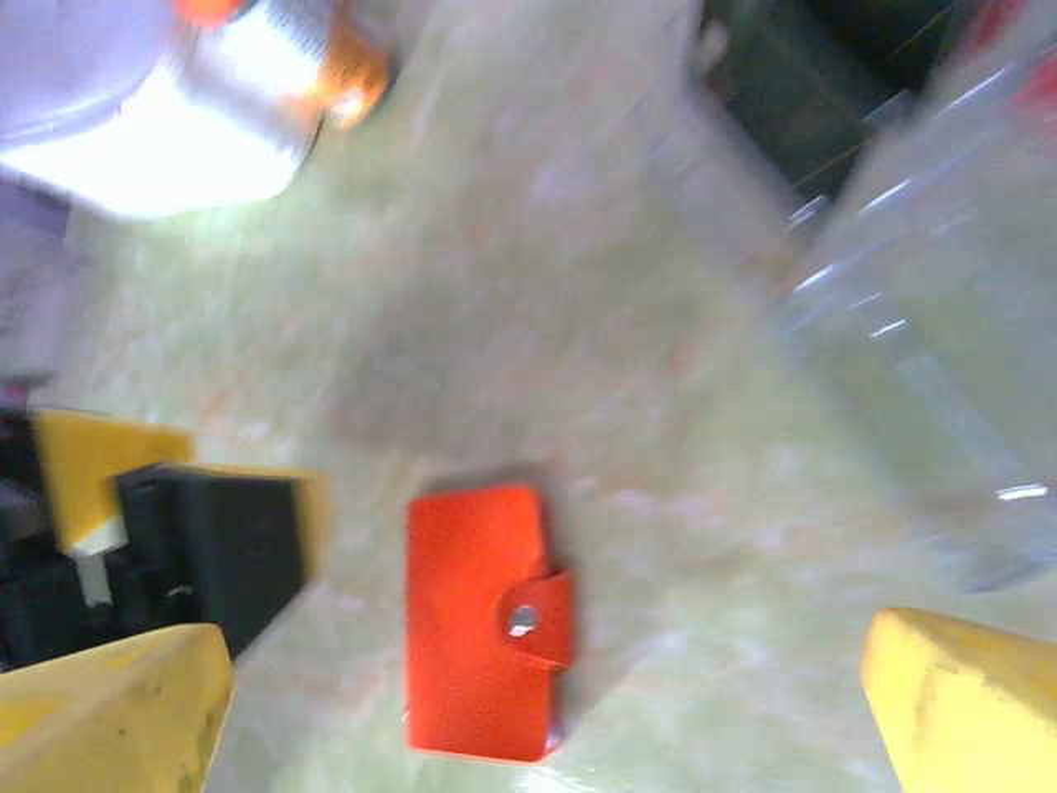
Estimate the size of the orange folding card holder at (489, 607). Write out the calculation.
True size ≈ 10.0 cm
Opposite edges: (489, 489), (489, 757)
Size in pixels = 757 - 489 = 268 px
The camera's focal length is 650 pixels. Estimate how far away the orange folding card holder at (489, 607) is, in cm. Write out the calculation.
Distance = focal length × true size / size in pixels = 650 × 10.0 / 268 = 24.3 cm
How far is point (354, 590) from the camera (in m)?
0.313
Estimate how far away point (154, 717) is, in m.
0.078
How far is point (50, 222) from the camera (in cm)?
61.0
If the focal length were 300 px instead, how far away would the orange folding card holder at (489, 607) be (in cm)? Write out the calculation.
Distance = focal length × true size / size in pixels = 300 × 10.0 / 268 = 11.2 cm
